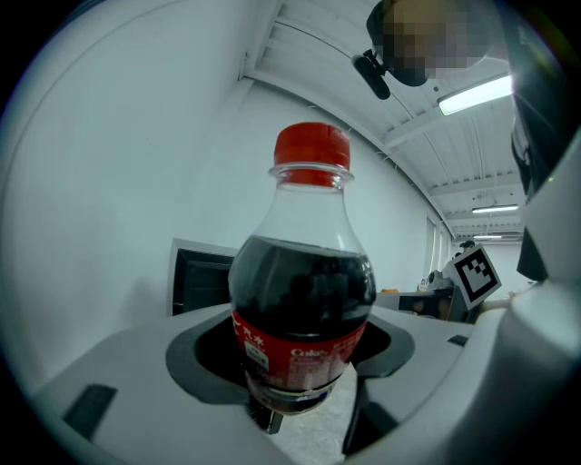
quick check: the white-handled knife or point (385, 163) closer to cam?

I can't tell, because I don't see any white-handled knife.

Estimate how far from the lens the cola bottle is. In millimetres, please.

The depth is 56 mm.

Find the depth of point (251, 186). In millimetres, please.

1037 mm or so.

Please tell me the depth of point (251, 183) as seen from the camera. In millimetres, please.

1036 mm.

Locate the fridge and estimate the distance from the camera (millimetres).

I don't see any fridge in this image.

